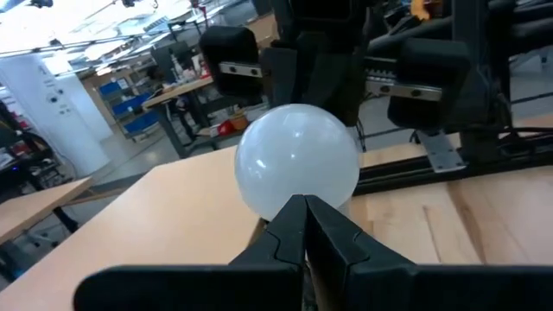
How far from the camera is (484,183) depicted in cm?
46.1

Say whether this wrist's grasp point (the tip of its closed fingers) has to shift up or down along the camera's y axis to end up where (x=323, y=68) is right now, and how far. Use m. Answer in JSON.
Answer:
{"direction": "up", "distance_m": 0.075}

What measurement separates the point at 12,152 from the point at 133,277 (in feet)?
8.041

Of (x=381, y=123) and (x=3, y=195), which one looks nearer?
(x=3, y=195)

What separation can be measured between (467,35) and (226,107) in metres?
2.686

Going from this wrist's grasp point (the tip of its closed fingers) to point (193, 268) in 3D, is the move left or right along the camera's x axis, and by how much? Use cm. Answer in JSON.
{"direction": "left", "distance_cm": 2.1}

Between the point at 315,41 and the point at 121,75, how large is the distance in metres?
6.065

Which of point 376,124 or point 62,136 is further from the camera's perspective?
point 62,136

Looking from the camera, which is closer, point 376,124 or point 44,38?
point 376,124

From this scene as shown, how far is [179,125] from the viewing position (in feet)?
10.655

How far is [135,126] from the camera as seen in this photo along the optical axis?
5.384 m

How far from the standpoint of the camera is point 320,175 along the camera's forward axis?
12.5cm

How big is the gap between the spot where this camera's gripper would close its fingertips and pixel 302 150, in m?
0.028

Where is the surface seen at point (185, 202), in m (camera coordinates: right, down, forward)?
(-0.270, 0.128, 0.806)

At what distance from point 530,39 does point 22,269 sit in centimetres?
205.1

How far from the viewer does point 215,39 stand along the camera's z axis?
0.695 feet

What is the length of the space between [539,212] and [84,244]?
102.1 centimetres

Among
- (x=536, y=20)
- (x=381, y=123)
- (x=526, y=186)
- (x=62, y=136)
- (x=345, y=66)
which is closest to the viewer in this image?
(x=345, y=66)

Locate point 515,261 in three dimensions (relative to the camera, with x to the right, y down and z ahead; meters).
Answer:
(0.284, 0.124, 0.333)

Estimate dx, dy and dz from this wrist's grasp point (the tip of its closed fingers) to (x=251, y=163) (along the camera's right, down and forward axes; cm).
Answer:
(-2.3, -1.6, 2.2)

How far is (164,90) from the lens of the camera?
245.5 centimetres

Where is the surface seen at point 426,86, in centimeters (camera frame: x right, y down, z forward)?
(9.4, -4.5, 17.7)

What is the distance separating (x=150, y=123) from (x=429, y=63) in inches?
235.10

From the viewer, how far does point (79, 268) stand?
0.688 m

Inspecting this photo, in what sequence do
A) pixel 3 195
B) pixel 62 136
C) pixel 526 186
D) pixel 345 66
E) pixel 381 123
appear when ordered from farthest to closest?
1. pixel 62 136
2. pixel 381 123
3. pixel 3 195
4. pixel 526 186
5. pixel 345 66

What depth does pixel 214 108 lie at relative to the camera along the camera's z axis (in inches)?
115.90

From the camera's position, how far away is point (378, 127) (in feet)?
9.192
